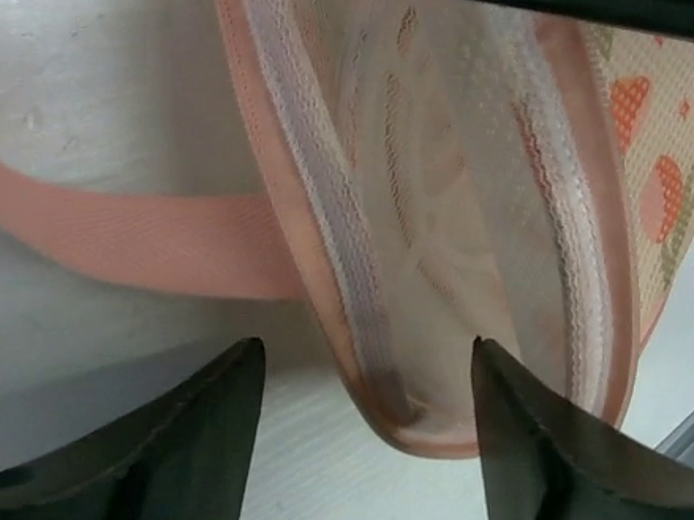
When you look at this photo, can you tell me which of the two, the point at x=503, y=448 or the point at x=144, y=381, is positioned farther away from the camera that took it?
The point at x=144, y=381 lies farther out.
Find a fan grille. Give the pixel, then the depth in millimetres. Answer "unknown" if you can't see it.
unknown
